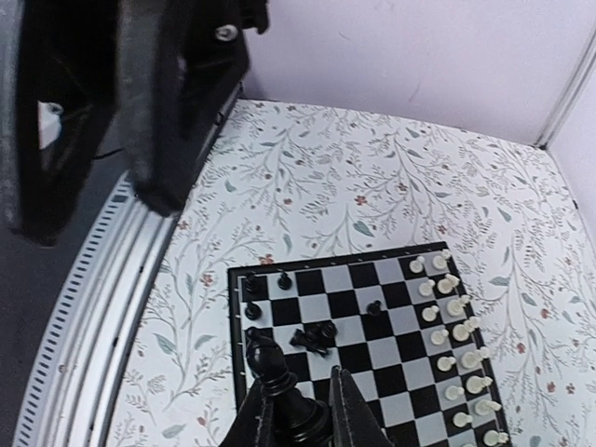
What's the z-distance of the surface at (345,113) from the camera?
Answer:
58.2 cm
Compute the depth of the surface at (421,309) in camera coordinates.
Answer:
33.6 cm
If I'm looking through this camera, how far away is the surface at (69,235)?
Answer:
39.7 cm
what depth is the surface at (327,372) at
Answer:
29.6 cm
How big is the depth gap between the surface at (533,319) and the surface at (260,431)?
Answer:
27.7 cm
